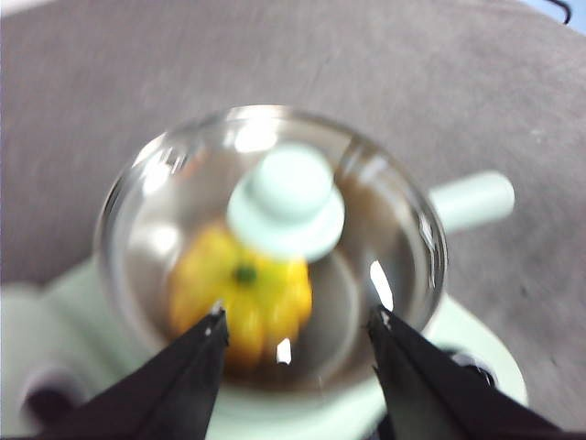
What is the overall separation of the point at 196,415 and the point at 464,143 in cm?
43.7

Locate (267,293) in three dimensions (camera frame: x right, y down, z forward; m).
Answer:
(-0.017, 0.038, 0.216)

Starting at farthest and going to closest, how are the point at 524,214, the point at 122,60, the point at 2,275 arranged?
the point at 122,60, the point at 524,214, the point at 2,275

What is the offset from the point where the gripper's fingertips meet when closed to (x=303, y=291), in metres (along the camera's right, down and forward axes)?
(0.001, 0.009, 0.102)

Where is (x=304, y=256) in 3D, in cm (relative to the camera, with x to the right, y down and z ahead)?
(0.2, 1.4, 16.8)

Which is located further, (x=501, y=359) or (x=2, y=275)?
(x=2, y=275)

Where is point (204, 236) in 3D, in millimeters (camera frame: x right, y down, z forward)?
(-52, 9, 227)

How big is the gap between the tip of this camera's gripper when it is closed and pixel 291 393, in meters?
0.06

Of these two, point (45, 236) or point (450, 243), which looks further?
point (450, 243)

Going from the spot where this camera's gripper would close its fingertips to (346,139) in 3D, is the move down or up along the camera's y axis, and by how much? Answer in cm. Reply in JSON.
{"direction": "up", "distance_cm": 7.5}

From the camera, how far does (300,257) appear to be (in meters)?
0.17

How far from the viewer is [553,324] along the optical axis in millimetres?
353

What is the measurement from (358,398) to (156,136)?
0.975 ft

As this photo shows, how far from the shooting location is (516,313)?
353 mm

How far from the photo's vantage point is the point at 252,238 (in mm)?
167

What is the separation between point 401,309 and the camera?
197 mm

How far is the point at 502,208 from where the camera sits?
261 millimetres

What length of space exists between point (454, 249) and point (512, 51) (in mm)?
356

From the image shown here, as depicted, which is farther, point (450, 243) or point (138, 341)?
point (450, 243)

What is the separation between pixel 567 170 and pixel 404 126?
18.5cm

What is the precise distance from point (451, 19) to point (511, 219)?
1.126 ft

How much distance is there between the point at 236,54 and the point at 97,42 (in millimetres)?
152

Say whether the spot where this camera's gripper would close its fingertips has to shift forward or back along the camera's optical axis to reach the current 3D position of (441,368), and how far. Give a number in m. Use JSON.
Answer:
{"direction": "back", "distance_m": 0.040}

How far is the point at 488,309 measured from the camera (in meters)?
0.35

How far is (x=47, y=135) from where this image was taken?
15.06 inches

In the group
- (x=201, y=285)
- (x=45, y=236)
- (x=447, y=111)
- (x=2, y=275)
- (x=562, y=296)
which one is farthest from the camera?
(x=447, y=111)

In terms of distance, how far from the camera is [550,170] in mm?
456
